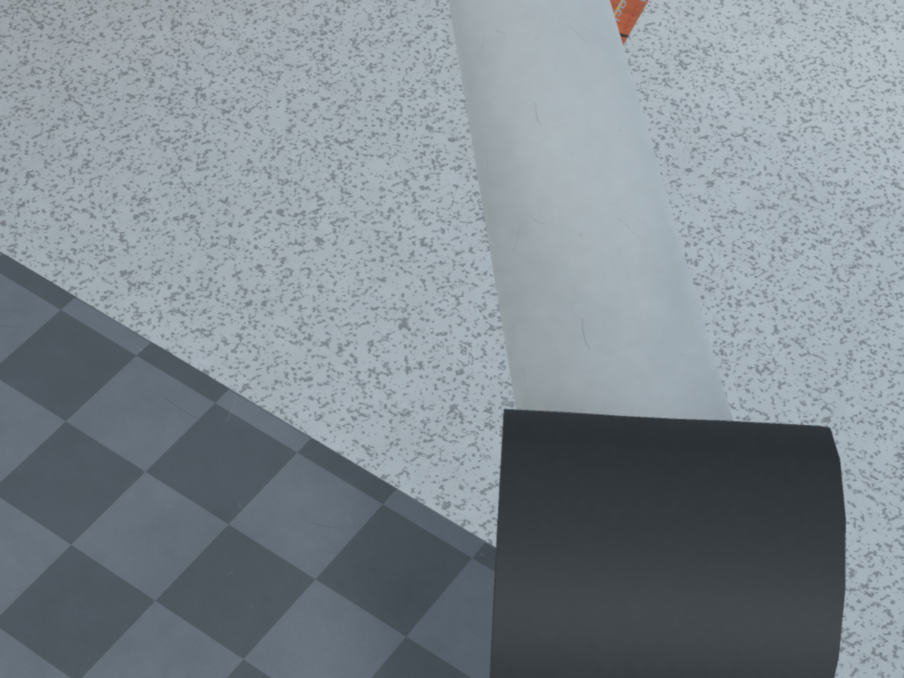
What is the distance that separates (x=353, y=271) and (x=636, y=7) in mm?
851

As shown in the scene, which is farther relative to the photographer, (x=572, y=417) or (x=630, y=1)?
(x=630, y=1)

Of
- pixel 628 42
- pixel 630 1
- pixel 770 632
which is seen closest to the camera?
pixel 770 632

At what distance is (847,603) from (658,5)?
70.3 centimetres

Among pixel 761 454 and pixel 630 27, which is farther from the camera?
pixel 630 27

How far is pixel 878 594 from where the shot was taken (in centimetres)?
140.2

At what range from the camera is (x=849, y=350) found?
155.7 centimetres

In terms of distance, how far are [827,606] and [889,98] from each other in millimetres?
1496

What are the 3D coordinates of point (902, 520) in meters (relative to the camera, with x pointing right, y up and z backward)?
(0.353, -0.142, -1.446)

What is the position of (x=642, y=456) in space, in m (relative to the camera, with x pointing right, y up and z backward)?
(0.035, -0.022, -0.342)

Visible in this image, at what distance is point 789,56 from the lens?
179.6cm

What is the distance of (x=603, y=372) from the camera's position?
372 millimetres

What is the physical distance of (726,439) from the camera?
0.348 metres

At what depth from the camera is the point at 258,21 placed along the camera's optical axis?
5.965 ft

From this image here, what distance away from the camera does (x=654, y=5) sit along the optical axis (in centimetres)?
184.3

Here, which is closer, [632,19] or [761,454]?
[761,454]

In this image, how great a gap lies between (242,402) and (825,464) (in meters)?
0.407

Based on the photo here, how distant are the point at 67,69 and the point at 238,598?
47.11 inches

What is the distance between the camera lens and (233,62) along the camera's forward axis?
1779mm

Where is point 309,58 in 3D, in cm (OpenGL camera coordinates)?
(-13.8, 27.2, -178.4)

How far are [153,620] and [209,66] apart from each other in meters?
1.182

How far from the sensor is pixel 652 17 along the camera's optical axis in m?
1.831

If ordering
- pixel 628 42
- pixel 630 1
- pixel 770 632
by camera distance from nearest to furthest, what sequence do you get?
pixel 770 632 < pixel 630 1 < pixel 628 42
